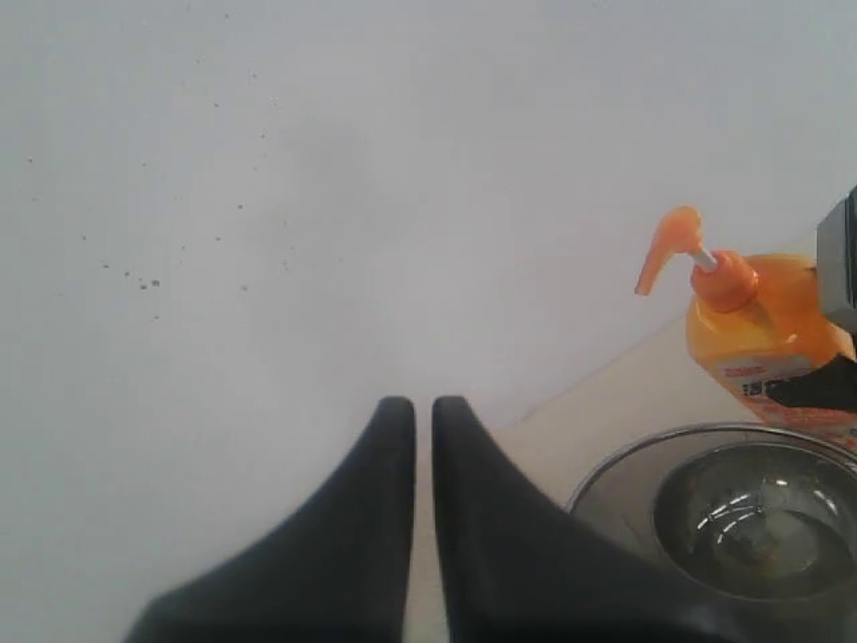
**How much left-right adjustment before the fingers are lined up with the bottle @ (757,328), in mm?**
Right by 210 mm.

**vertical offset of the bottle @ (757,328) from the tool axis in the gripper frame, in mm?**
Down by 99 mm.

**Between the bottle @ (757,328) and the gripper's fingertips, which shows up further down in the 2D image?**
The gripper's fingertips.

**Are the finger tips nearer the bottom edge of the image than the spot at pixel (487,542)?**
No.

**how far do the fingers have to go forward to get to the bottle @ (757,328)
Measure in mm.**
288 mm.

